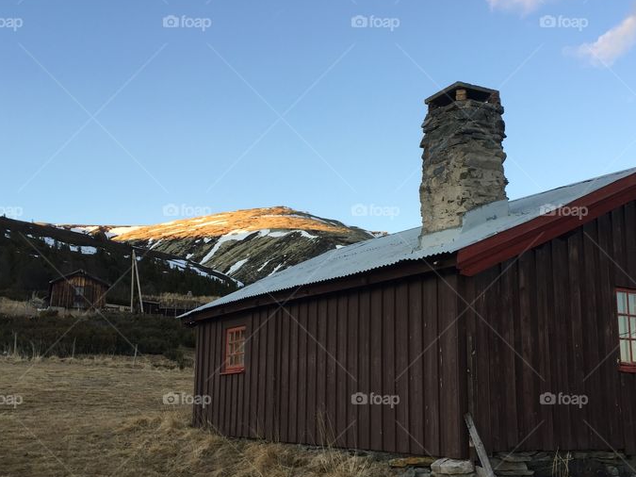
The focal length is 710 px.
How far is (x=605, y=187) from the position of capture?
9701 mm

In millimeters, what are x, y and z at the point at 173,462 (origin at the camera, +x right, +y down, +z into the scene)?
(-2377, 3700, 11760)

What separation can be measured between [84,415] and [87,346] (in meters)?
14.9

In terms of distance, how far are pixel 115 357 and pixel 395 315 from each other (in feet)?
72.8

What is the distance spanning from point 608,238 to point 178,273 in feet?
171

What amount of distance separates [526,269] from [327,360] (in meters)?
3.53

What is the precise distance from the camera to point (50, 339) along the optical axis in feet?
100

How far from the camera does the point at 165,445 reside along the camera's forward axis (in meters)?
12.7

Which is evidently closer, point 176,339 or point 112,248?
point 176,339

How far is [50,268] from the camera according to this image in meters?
55.8

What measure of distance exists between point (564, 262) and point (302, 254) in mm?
67232

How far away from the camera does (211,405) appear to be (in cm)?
1466

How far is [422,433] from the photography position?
29.5ft

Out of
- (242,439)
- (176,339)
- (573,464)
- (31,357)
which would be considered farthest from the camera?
(176,339)

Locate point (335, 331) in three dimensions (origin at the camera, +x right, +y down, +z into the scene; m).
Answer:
(0.28, 1.45, 11.05)

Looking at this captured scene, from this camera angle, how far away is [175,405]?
1830 cm

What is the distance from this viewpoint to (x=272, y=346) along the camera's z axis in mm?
12696

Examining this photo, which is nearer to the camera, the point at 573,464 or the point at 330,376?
the point at 573,464

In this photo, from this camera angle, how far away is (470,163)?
35.2 feet

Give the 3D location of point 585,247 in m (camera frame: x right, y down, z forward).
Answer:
(3.77, 0.13, 9.83)

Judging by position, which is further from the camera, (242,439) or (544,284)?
(242,439)

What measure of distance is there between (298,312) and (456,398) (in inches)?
164

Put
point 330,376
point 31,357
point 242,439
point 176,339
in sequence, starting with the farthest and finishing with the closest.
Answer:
point 176,339 → point 31,357 → point 242,439 → point 330,376
